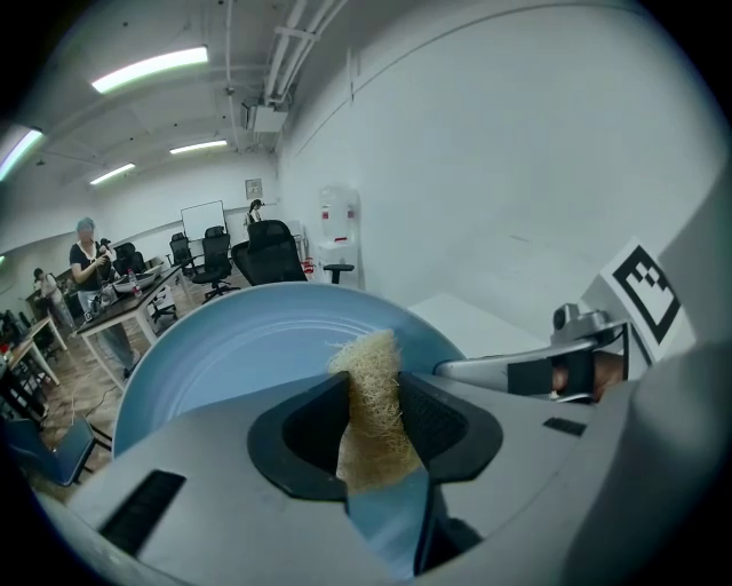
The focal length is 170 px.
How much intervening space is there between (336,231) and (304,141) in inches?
72.88

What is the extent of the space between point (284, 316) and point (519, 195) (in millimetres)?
788

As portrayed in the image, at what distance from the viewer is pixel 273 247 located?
3.498ft

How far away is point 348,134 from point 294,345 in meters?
1.697

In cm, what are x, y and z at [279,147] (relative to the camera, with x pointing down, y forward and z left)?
(-337.8, 310.9, 213.9)

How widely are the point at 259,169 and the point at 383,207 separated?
453.2 centimetres

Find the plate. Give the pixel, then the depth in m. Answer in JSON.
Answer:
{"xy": [228, 355], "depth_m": 0.097}

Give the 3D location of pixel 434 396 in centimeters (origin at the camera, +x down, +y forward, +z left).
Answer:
(4.8, 6.8, -2.9)

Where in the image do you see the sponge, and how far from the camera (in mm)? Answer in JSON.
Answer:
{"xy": [372, 401], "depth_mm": 95}

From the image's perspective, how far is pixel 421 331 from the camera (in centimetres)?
12.9

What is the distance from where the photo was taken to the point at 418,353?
127mm

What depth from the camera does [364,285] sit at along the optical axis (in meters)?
1.519

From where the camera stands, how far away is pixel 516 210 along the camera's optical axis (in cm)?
49.3

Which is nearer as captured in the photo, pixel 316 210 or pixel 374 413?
pixel 374 413

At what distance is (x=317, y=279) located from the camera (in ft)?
5.654

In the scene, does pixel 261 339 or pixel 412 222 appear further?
pixel 412 222

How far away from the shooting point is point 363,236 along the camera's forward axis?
1.356 meters

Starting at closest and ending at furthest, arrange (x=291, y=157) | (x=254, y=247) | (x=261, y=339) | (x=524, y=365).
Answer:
(x=524, y=365), (x=261, y=339), (x=254, y=247), (x=291, y=157)

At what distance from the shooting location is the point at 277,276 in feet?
3.519
